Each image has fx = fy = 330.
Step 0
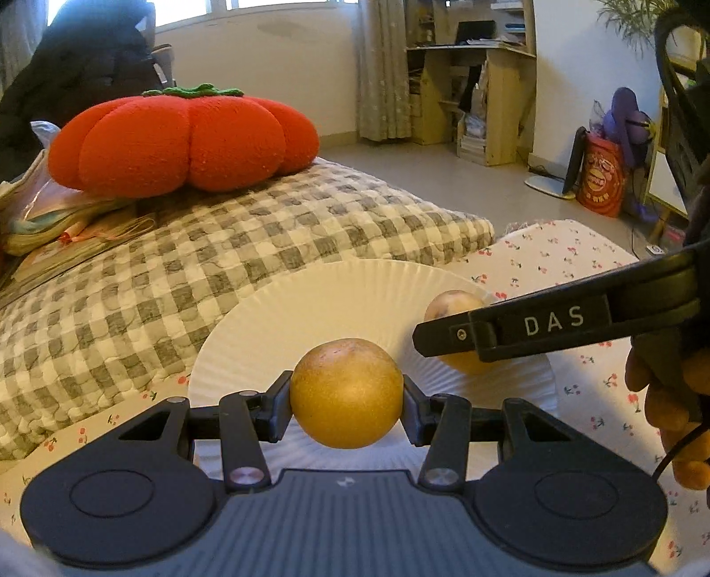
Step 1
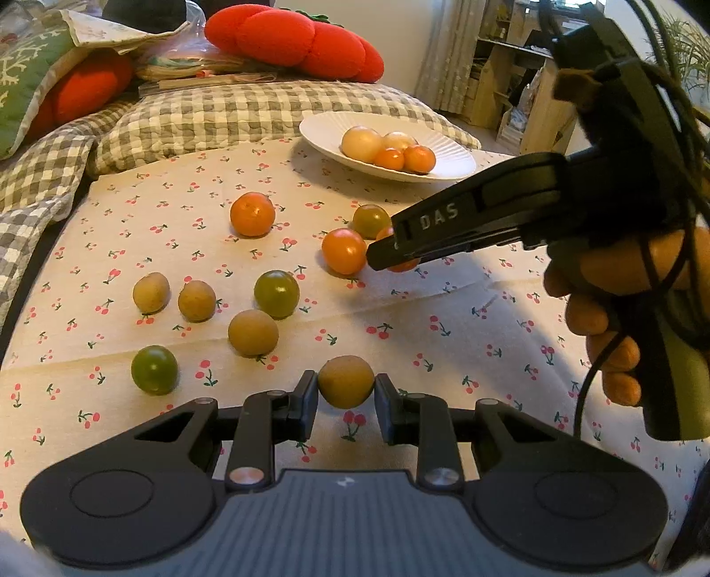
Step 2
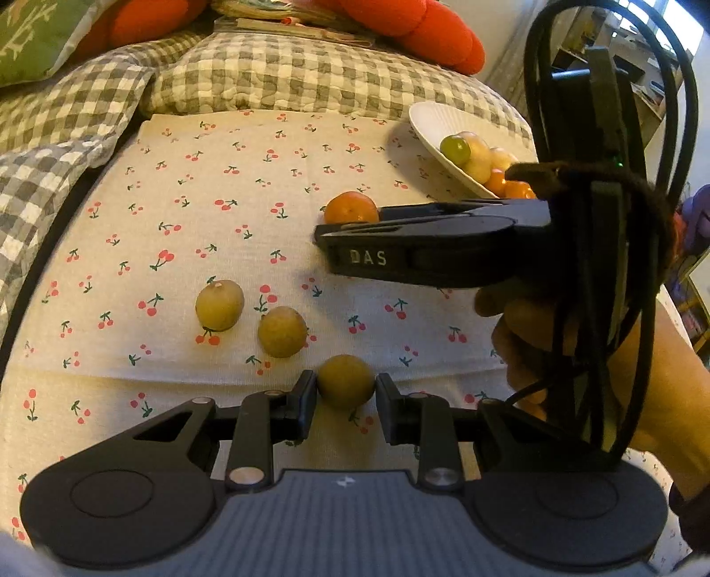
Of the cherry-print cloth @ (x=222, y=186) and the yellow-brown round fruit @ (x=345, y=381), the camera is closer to the yellow-brown round fruit.
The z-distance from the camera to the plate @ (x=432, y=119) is 0.312 metres.
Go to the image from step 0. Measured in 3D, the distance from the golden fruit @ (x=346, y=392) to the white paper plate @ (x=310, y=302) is 0.126 metres.
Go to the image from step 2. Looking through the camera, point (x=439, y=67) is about 0.399 metres away.
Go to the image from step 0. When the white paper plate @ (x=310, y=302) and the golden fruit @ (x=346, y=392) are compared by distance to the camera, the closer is the golden fruit.
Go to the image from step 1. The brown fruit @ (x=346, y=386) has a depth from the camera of 0.138 metres.
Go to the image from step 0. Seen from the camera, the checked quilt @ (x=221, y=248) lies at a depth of 0.253 metres.
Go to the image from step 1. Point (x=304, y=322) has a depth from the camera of 0.208 metres.
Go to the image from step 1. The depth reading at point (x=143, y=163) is 0.338 metres.
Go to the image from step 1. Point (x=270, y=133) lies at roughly 0.391 metres from the camera.
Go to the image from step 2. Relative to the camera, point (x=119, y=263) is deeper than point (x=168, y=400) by 0.036 metres.
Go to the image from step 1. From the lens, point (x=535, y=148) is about 1.625 metres away.
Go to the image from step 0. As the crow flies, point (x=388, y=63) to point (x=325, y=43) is 0.442 metres.
